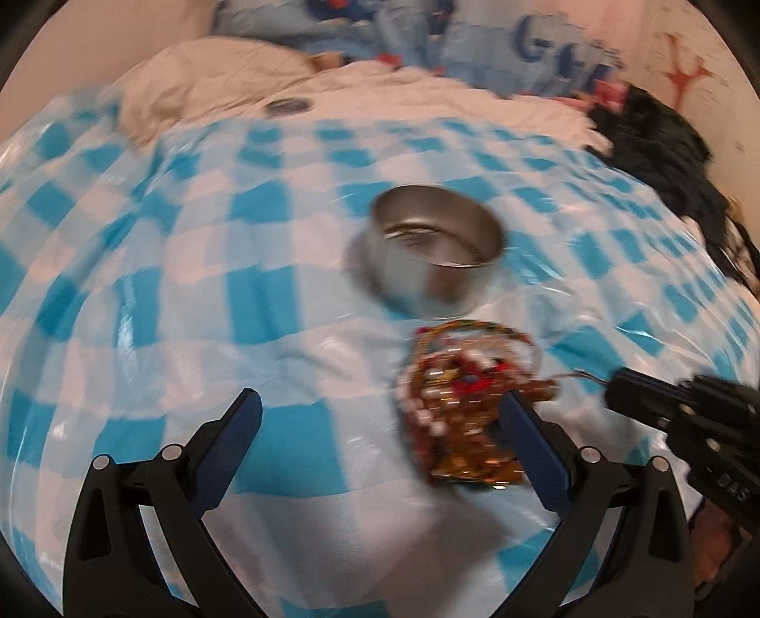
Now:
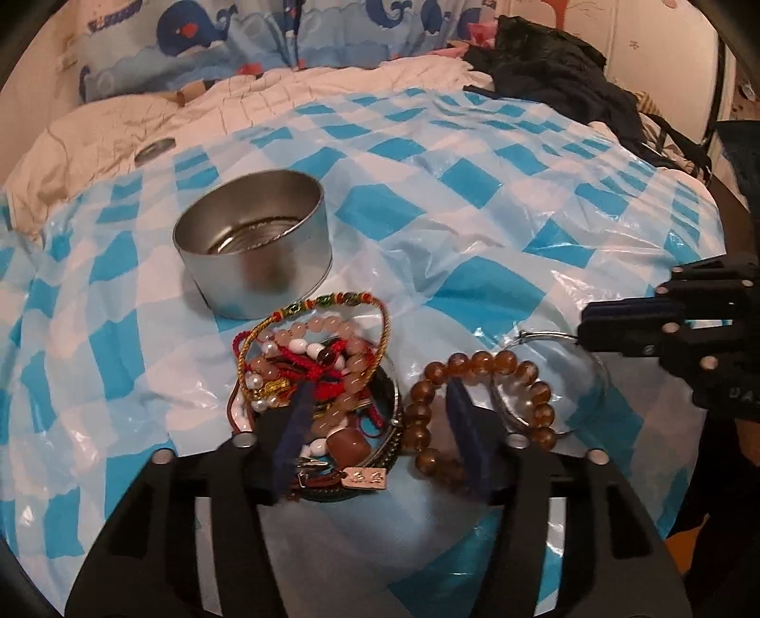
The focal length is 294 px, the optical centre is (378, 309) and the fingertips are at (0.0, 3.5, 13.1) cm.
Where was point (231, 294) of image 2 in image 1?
[408, 291]
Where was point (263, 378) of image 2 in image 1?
[443, 372]
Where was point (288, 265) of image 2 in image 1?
[463, 288]
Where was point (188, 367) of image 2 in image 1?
[355, 341]
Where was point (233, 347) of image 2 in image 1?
[412, 338]
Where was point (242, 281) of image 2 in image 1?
[423, 285]
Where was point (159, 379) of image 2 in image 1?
[319, 343]
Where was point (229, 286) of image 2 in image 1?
[409, 284]
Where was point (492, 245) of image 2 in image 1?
[598, 317]
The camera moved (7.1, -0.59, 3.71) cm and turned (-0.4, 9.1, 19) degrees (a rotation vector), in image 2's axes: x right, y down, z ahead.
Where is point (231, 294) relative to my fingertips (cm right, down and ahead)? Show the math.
In image 1: (408, 291)
Lens distortion: too large to triangulate
Depth by eye ≈ 14.7 cm
Right of the camera ≈ -8.1 cm
Down from the camera ≈ -0.9 cm
Offset = (right, down, depth) − fingertips = (-8.1, -0.9, 14.7) − (0.0, 3.5, 13.1) = (-8.1, -4.4, 1.6) cm
Between the fingers? no
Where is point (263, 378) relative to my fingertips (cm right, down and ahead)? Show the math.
In image 1: (443, 372)
Lens distortion: too large to triangulate
Depth by eye ≈ 12.4 cm
Right of the camera ≈ -5.2 cm
Down from the camera ≈ 3.1 cm
Offset = (right, down, depth) − fingertips = (-5.2, 3.1, 12.4) − (0.0, 3.5, 13.1) = (-5.2, -0.4, -0.7) cm
Between the fingers? no
